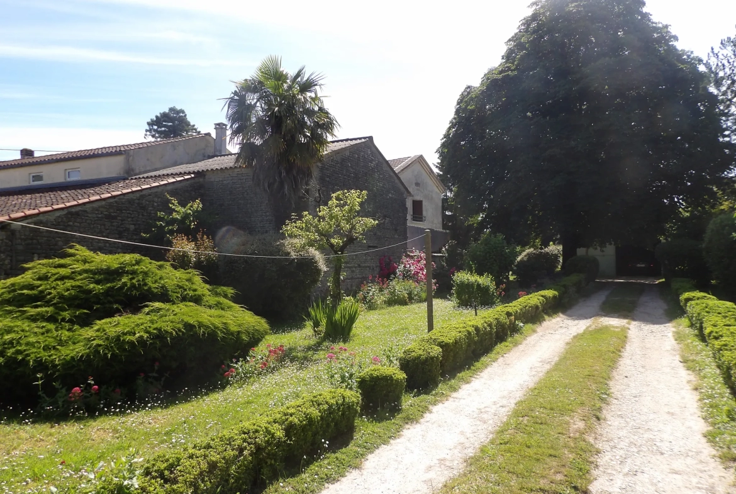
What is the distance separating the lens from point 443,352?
26.2ft

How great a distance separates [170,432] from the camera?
530 centimetres

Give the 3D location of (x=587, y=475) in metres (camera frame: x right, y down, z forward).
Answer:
(2.18, 2.27, 4.50)

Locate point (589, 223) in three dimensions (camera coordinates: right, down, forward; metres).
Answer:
(10.81, -1.17, 22.12)

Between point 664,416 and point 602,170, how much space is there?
53.9ft

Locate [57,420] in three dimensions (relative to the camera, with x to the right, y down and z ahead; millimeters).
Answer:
(-3892, 2169, 5672)

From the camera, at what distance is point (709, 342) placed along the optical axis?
830cm

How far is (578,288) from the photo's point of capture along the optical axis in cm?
1956

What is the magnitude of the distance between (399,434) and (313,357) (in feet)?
11.6

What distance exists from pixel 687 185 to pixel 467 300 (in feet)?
43.8

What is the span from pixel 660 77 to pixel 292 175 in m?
16.3

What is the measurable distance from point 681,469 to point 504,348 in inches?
220

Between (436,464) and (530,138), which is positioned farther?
(530,138)

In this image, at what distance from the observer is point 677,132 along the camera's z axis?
19281 millimetres

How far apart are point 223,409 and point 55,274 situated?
13.2 feet

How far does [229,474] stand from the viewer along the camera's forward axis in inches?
158

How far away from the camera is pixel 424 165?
31.2m

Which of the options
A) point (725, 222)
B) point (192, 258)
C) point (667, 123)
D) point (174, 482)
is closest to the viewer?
point (174, 482)

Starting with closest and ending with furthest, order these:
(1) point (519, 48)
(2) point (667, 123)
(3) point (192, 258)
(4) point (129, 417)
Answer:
1. (4) point (129, 417)
2. (3) point (192, 258)
3. (2) point (667, 123)
4. (1) point (519, 48)

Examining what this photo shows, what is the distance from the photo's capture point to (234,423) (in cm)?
552

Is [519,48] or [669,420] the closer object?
[669,420]

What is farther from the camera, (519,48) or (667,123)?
(519,48)

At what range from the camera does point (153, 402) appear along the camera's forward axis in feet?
21.3
